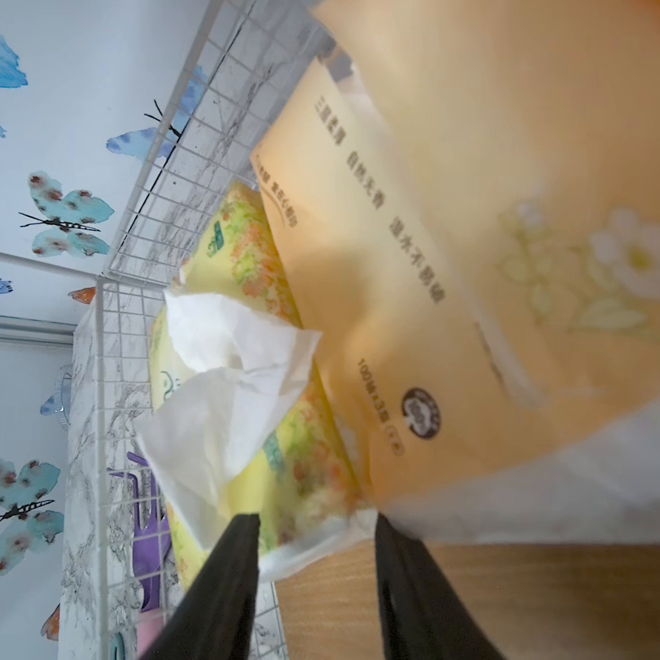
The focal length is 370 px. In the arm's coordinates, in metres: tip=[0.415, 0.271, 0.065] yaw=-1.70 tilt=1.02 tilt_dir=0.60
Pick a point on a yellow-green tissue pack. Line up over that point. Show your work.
Yellow-green tissue pack: at (290, 456)
Going straight down, the gripper lands at: (309, 538)
Gap right in the picture ≈ -0.004 m
Gap up in the picture ≈ 0.019 m
Picture right, in the arm's axes = (cos(yaw), sin(yaw)) = (cos(-1.70), sin(-1.70)) = (-0.129, -0.992)
Picture up, in the arm's axes = (-sin(yaw), cos(yaw)) = (0.992, -0.129)
Move = gap right · picture right + gap up · picture up = -0.004 · (-0.129, -0.992) + 0.019 · (0.992, -0.129) = (0.019, 0.002) m
Target = tip + move = (0.415, 0.271) + (0.019, 0.002) = (0.434, 0.273) m
Length of the move = √(0.019² + 0.002²) = 0.019 m
Already lined up (within 0.02 m)? 0.019 < 0.02, so yes
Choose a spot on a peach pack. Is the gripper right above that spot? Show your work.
Peach pack: at (490, 256)
Going straight down, the gripper lands at: (309, 538)
Gap right in the picture ≈ 0.051 m
Gap up in the picture ≈ 0.056 m
Picture right, in the arm's axes = (cos(yaw), sin(yaw)) = (cos(-1.70), sin(-1.70)) = (-0.129, -0.992)
Picture up, in the arm's axes = (-sin(yaw), cos(yaw)) = (0.992, -0.129)
Move = gap right · picture right + gap up · picture up = 0.051 · (-0.129, -0.992) + 0.056 · (0.992, -0.129) = (0.049, -0.058) m
Target = tip + move = (0.415, 0.271) + (0.049, -0.058) = (0.464, 0.213) m
Length of the move = √(0.049² + (-0.058)²) = 0.076 m
Lined up (within 0.02 m)? 0.076 ≥ 0.02, so no
